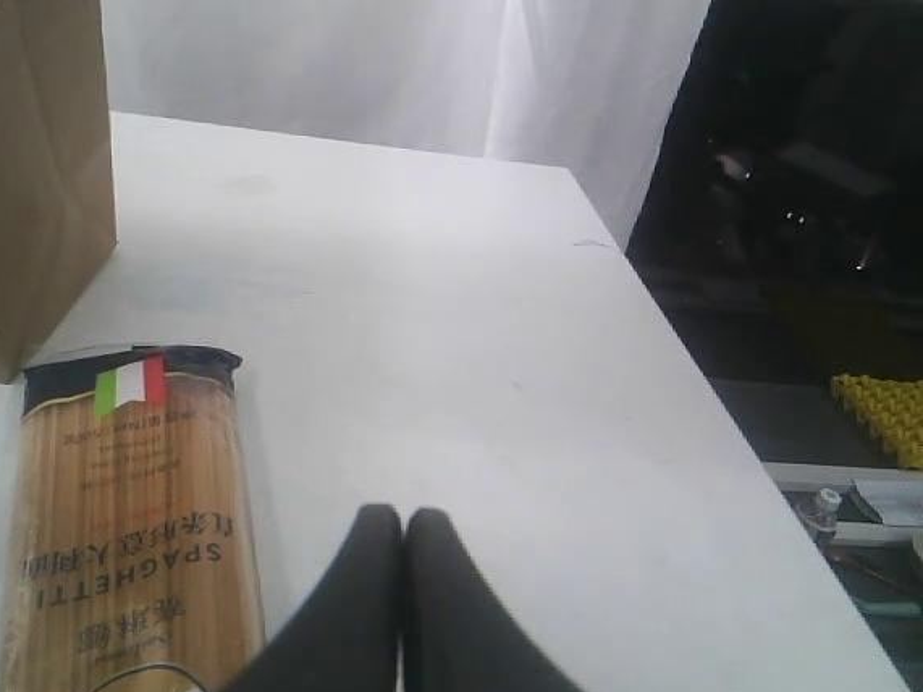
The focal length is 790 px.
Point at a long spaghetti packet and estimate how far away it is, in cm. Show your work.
Position in the image: (123, 535)
Edge pixels: (8, 560), (254, 560)
Apparent size = 254 - 8 = 246 px
True size ~ 8.8 cm
Distance from the camera = focal length * true size / apparent size = 790 * 8.8 / 246 = 28.3 cm
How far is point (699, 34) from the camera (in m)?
0.79
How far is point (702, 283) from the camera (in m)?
2.23
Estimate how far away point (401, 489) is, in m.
0.37
